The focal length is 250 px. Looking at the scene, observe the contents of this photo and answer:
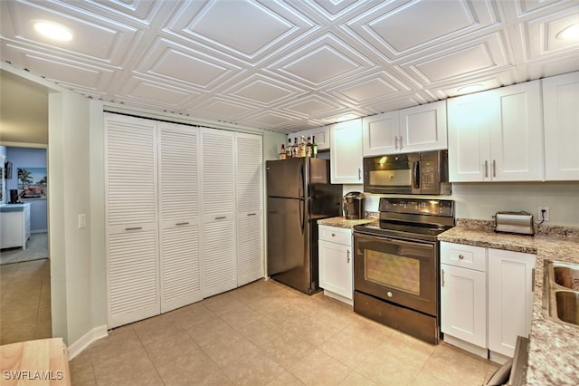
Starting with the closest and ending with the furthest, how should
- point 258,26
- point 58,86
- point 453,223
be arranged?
1. point 258,26
2. point 58,86
3. point 453,223

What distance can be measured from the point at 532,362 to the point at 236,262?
3.13m

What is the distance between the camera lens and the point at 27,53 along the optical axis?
59.7 inches

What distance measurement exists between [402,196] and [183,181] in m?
2.57

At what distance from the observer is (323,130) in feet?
11.3

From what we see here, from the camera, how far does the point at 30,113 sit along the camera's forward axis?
113 inches

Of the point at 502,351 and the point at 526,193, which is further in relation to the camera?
the point at 526,193

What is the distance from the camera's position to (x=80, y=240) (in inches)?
87.0

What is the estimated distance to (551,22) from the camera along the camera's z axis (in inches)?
50.0

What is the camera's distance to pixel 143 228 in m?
2.63

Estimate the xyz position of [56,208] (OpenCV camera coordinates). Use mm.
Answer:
(-1932, 131, 2080)

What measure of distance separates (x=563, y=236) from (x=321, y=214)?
2.20 meters

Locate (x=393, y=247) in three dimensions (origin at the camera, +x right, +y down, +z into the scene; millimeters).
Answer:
(1003, 526, 2408)

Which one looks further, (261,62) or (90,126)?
(90,126)

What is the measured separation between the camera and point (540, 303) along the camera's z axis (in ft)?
3.30

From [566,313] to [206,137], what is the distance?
328 centimetres

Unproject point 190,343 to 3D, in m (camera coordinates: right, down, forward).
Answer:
(-0.88, 1.34, 2.23)

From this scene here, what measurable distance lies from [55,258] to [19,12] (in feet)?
5.91

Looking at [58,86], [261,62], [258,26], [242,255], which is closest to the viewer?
[258,26]

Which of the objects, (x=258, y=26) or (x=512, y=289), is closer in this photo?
(x=258, y=26)

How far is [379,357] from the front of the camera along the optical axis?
202 centimetres

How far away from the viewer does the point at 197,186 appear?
3051 millimetres

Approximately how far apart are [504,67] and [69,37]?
2.73 metres
